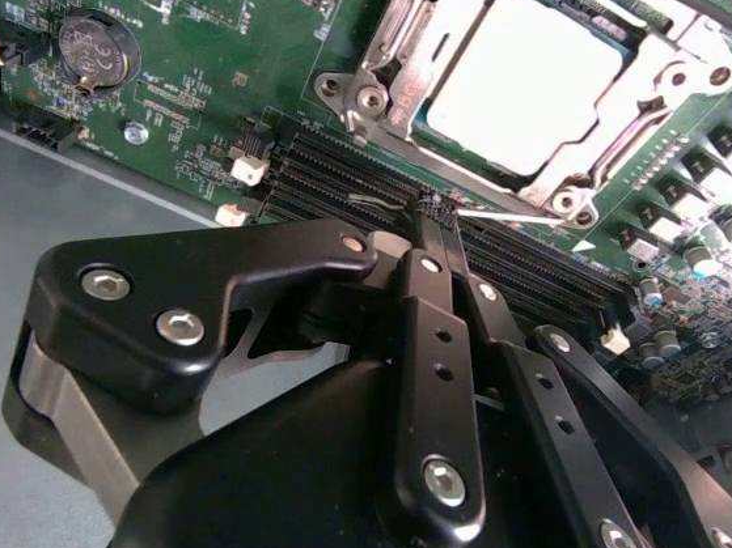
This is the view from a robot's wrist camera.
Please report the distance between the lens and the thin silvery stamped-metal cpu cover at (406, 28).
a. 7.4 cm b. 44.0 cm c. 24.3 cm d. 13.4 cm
d. 13.4 cm
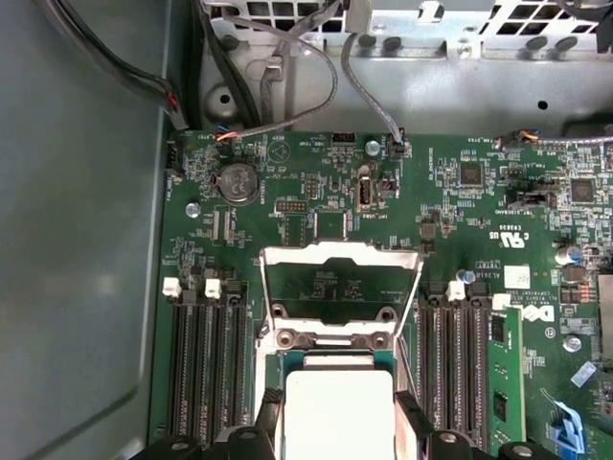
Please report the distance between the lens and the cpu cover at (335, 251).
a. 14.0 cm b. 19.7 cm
a. 14.0 cm
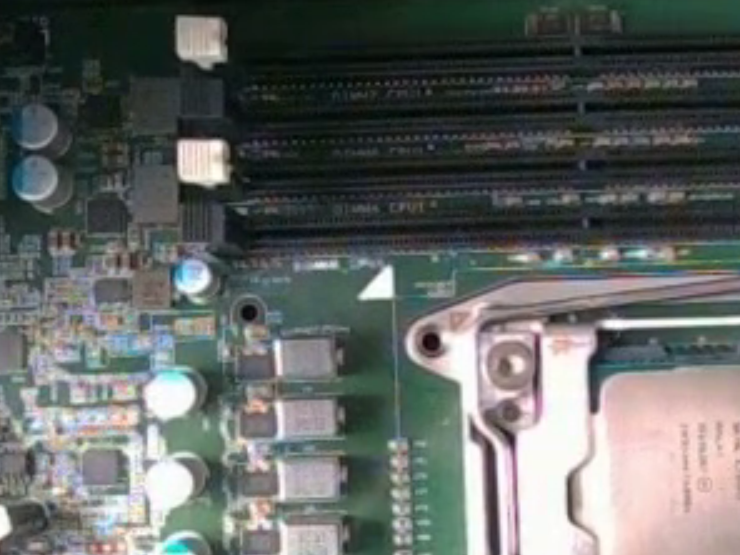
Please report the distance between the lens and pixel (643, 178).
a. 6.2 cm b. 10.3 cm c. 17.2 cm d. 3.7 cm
c. 17.2 cm
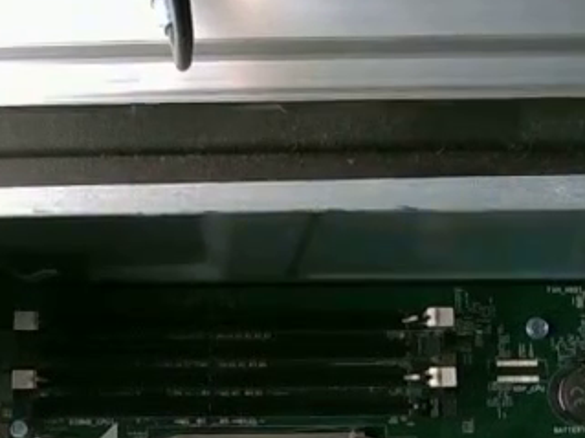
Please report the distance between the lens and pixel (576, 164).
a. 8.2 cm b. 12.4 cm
b. 12.4 cm
